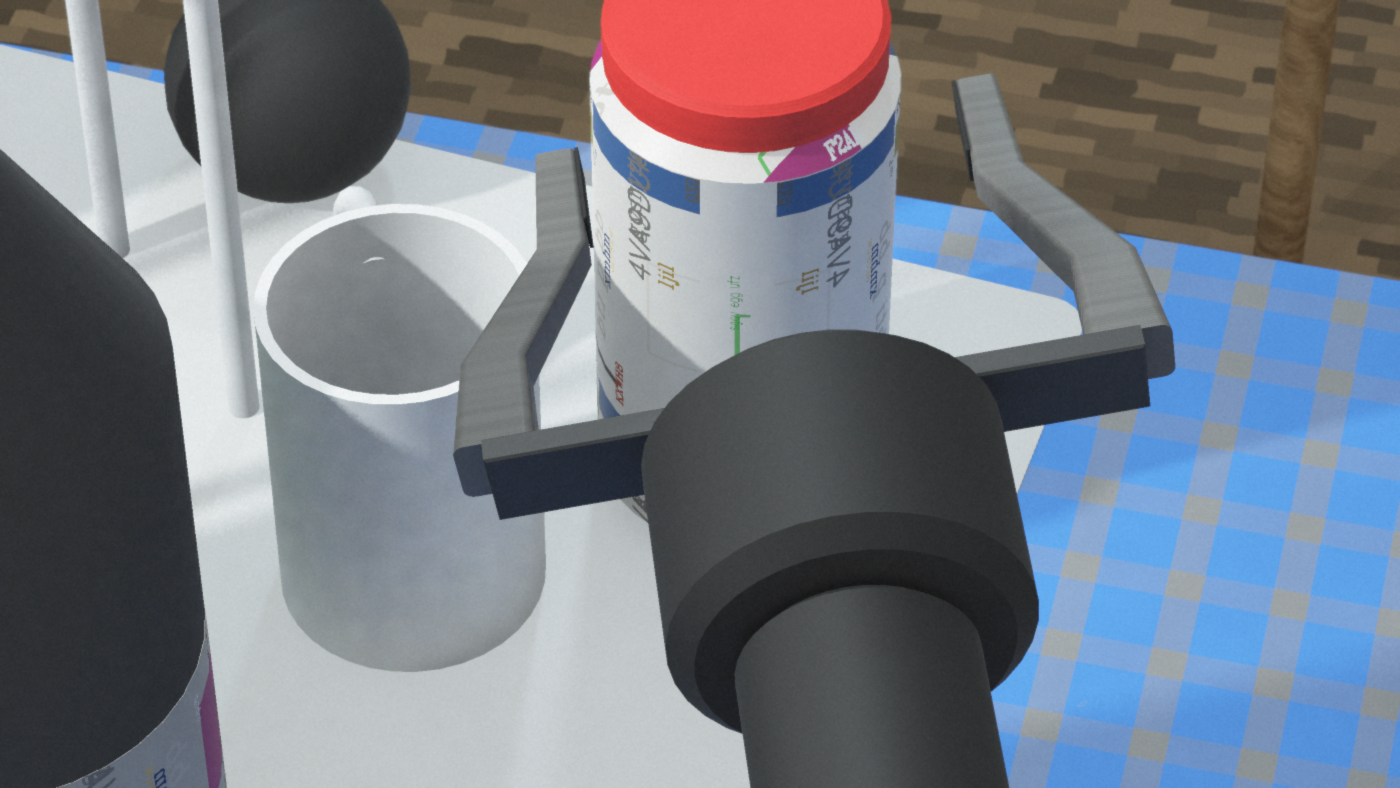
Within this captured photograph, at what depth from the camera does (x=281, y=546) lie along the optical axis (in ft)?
3.590

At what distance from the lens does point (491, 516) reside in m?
1.068

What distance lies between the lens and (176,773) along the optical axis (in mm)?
901

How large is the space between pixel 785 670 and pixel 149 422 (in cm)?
13.2

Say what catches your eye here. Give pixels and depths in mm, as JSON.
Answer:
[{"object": "jar", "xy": [736, 184], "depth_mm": 1026}, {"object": "mug", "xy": [387, 460], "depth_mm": 1041}]

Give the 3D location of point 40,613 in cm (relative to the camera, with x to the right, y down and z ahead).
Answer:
(-12.5, 4.2, 83.8)

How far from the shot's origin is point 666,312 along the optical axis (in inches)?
41.86

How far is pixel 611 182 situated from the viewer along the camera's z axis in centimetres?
105.0

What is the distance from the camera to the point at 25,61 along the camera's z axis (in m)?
1.253

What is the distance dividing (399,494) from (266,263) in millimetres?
165

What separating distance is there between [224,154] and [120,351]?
26.3 centimetres

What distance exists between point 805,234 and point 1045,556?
0.431ft

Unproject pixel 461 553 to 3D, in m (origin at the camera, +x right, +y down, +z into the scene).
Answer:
(-0.058, 0.039, 1.070)

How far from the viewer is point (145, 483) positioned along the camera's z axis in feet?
2.762

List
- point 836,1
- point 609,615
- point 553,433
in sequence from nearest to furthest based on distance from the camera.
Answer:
point 553,433 → point 836,1 → point 609,615

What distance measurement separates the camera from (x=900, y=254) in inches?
47.27

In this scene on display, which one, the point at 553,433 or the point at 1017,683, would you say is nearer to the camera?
the point at 553,433
